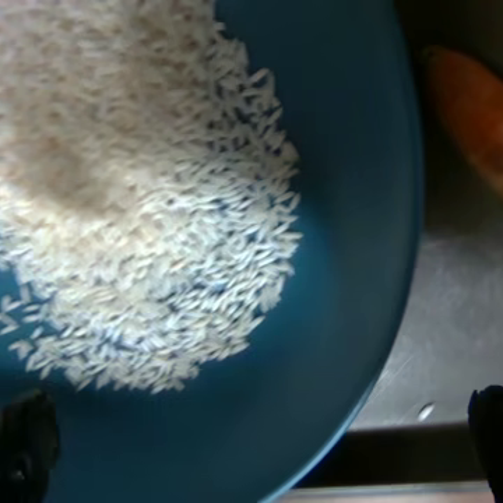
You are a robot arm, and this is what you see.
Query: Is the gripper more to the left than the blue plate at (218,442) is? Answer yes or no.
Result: no
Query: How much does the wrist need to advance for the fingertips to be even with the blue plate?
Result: 30mm
